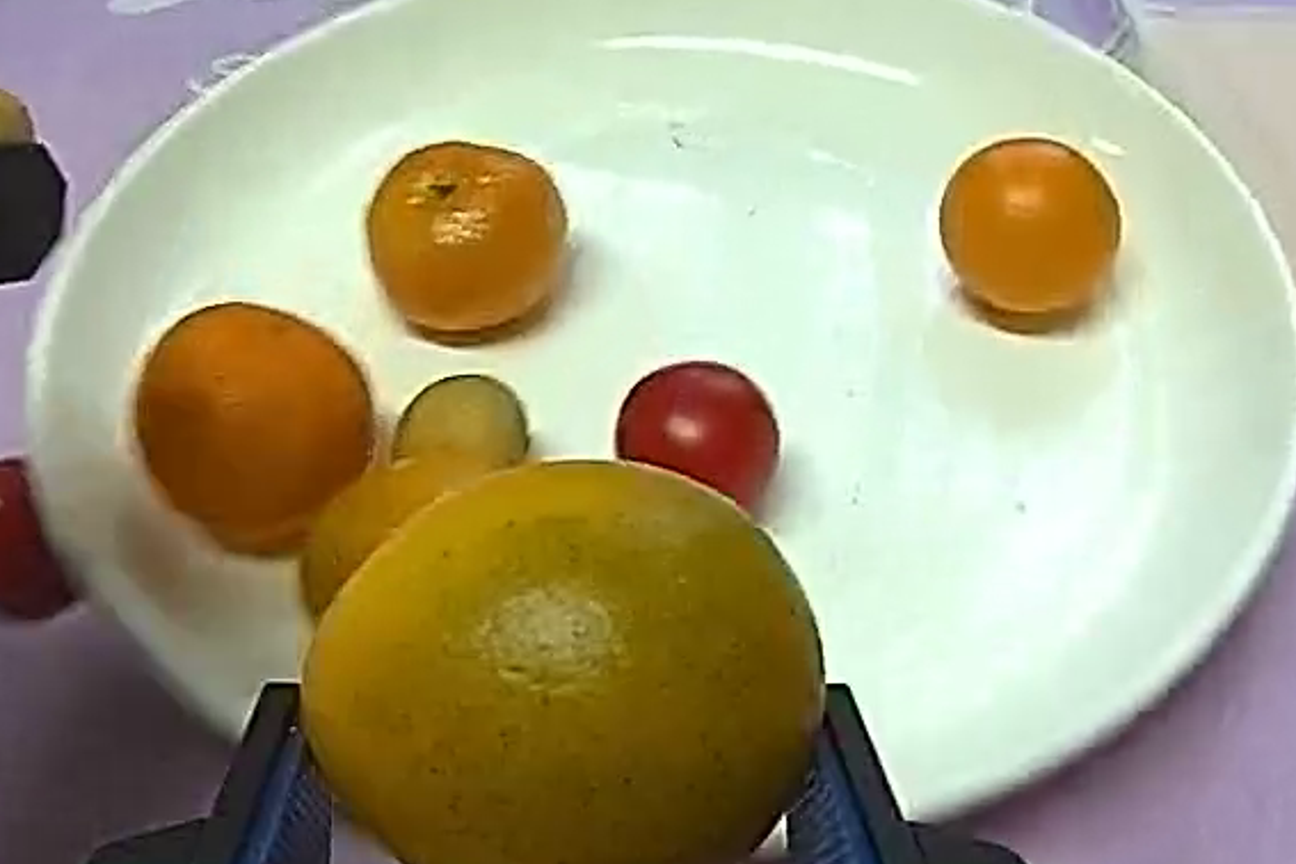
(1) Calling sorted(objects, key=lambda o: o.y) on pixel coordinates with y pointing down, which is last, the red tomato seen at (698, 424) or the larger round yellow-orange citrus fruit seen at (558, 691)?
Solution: the larger round yellow-orange citrus fruit
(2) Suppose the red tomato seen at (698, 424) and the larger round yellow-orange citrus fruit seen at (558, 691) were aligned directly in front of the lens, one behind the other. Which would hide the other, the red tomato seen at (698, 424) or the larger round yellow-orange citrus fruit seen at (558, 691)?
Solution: the larger round yellow-orange citrus fruit
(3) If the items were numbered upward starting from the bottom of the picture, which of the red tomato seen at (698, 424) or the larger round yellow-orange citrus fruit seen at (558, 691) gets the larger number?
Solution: the red tomato
